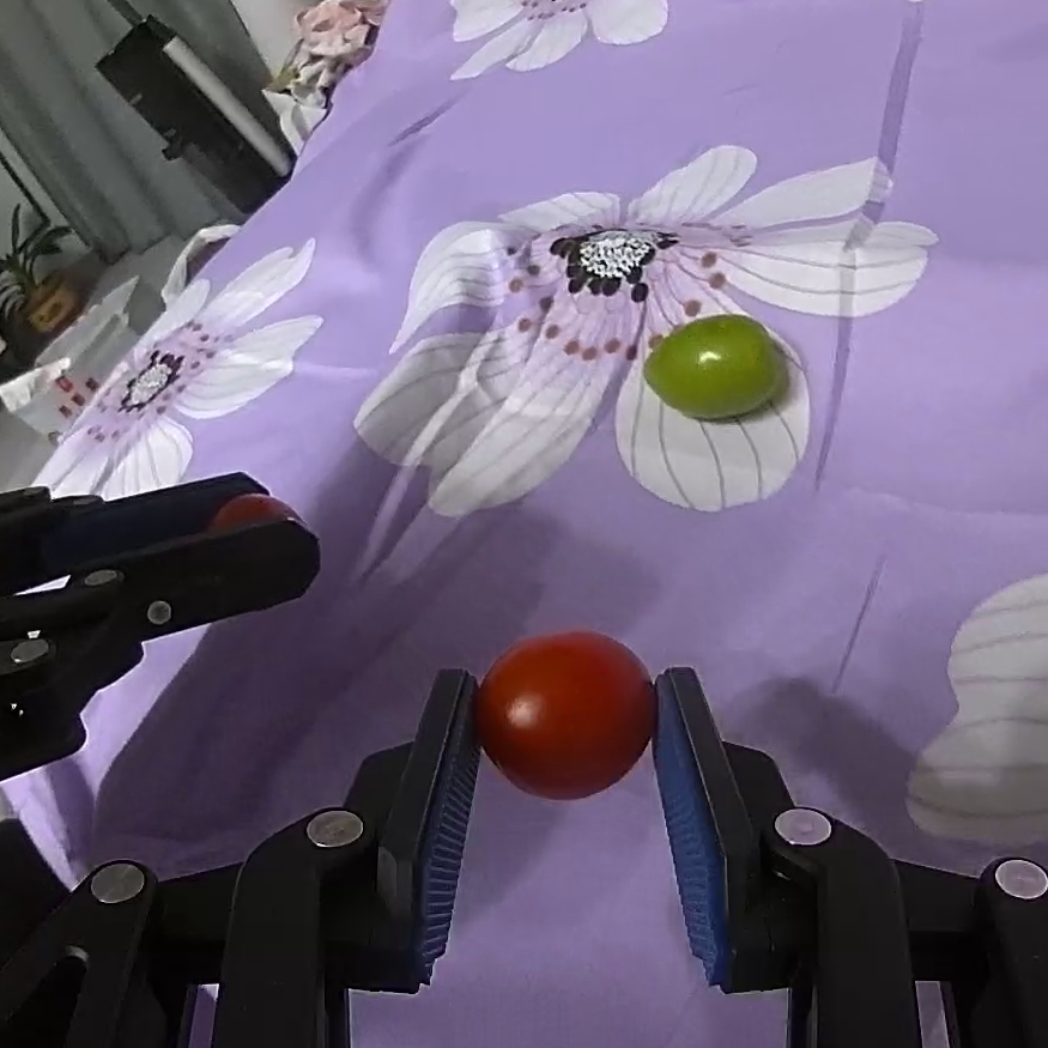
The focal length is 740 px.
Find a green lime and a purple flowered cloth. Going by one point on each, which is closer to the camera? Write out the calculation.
Green lime: pixel (721, 367), depth ≈ 22.9 cm
Purple flowered cloth: pixel (974, 80), depth ≈ 33.3 cm
Comparison: 22.9 < 33.3
Answer: green lime
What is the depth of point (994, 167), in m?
0.28
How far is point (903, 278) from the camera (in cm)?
22.2
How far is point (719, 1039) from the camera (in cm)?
12.5
